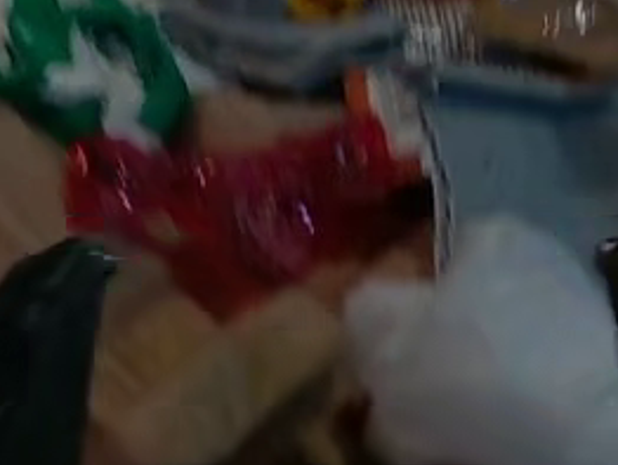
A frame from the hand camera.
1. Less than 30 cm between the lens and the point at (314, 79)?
yes
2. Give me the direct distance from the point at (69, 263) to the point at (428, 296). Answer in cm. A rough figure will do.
7 cm
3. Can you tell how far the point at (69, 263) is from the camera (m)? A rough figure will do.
0.10 m
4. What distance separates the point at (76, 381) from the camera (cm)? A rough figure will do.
9 cm
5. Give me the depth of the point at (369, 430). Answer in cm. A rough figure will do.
16 cm
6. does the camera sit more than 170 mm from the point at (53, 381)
no
